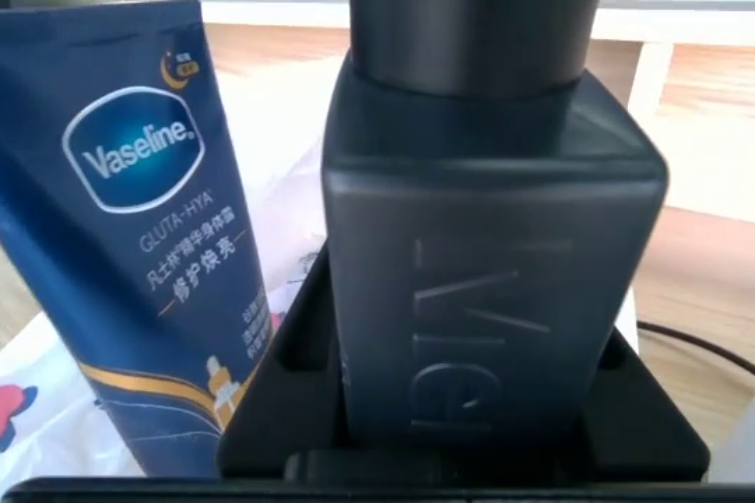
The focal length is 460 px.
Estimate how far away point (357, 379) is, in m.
0.067
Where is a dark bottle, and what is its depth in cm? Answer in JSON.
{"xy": [495, 173], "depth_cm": 4.8}
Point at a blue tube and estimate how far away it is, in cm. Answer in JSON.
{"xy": [98, 173], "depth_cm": 10.9}
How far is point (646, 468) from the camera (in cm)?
6.5
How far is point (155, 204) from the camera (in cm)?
12.5
